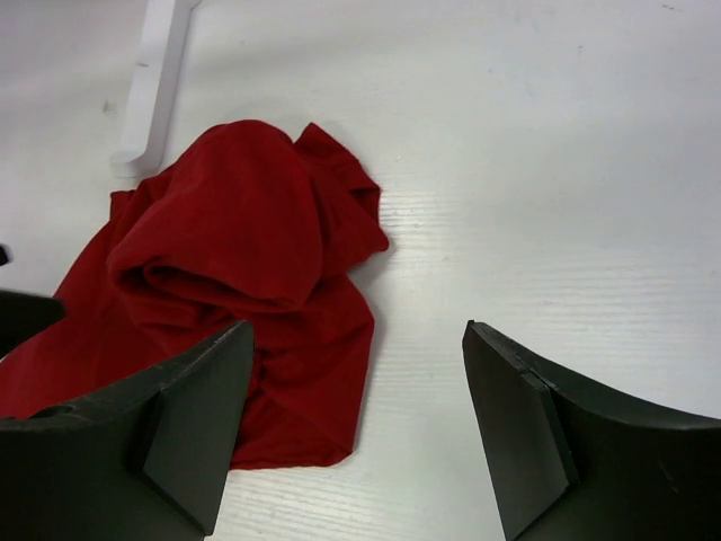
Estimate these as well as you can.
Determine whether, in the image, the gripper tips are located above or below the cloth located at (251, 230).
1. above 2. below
2. below
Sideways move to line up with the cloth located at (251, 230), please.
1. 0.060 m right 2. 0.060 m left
2. 0.060 m left
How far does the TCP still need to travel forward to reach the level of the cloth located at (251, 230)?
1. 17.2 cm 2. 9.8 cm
2. 9.8 cm
